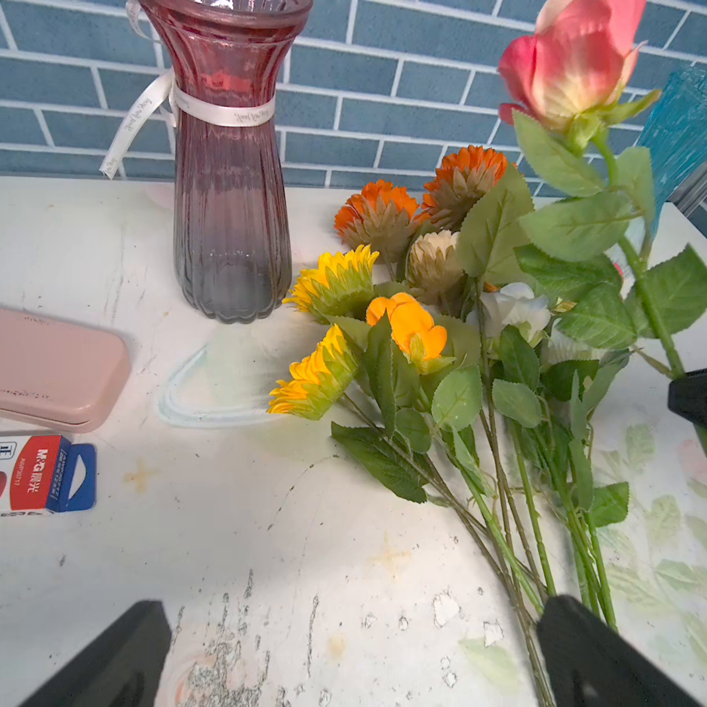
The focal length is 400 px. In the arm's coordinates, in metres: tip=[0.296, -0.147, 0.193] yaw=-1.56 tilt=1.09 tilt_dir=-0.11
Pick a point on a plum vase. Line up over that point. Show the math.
Plum vase: pixel (232, 202)
Spot straight below the gripper: (288, 647)
Gap right in the picture ≈ -0.070 m
Gap up in the picture ≈ 0.243 m
Picture right, in the arm's axes = (cos(yaw), sin(yaw)) = (cos(-1.56), sin(-1.56)) = (0.011, -1.000)
Picture up, in the arm's axes = (-sin(yaw), cos(yaw)) = (1.000, 0.011)
Move = gap right × picture right + gap up × picture up = -0.070 × (0.011, -1.000) + 0.243 × (1.000, 0.011) = (0.242, 0.073) m
Target = tip + move = (0.296, -0.147) + (0.242, 0.073) = (0.538, -0.074) m
Length of the move = √(0.242² + 0.073²) = 0.253 m
Already lined up (within 0.02 m)? 0.253 ≥ 0.02, so no
